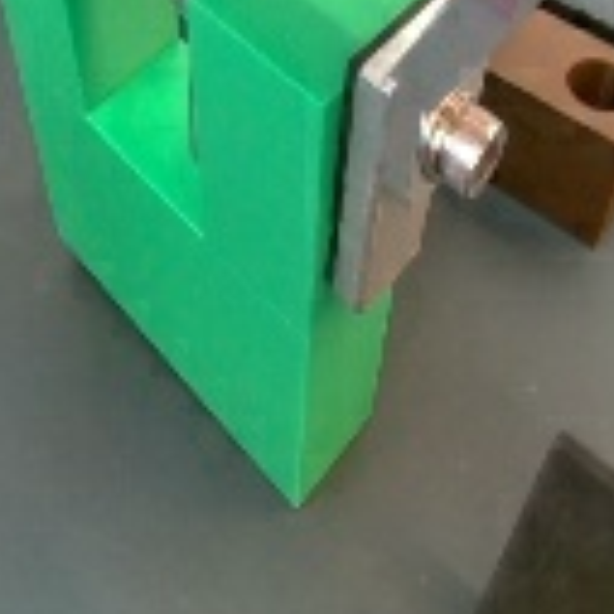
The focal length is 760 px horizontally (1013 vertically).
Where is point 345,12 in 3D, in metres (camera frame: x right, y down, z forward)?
(0.007, -0.038, 0.134)

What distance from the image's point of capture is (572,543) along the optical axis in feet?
0.515

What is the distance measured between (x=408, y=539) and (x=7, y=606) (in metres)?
0.098

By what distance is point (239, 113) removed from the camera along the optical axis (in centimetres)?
13.9

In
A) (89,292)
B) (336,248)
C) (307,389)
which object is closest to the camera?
(336,248)

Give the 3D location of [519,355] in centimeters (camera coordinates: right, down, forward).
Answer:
(5.9, 1.0, 21.5)

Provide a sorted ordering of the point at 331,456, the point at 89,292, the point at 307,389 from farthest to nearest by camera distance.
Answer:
the point at 89,292, the point at 331,456, the point at 307,389

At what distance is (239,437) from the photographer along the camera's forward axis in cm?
19.1

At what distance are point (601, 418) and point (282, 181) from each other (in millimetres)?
113

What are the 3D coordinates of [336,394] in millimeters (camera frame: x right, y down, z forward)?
(7, 16, 187)

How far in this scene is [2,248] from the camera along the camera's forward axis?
233 millimetres

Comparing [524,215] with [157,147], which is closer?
[157,147]

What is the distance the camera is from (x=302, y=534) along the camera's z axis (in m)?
0.187

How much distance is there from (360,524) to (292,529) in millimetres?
17

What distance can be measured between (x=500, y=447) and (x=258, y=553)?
6.6cm

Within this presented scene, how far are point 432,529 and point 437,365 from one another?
0.039m

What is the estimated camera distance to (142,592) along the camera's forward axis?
179 mm

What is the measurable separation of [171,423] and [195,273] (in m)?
0.037

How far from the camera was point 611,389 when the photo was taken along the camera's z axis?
0.687ft

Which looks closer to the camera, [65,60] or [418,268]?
[65,60]

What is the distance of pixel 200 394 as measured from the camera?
19.6cm

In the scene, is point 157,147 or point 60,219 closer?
point 157,147

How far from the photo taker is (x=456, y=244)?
23.5cm
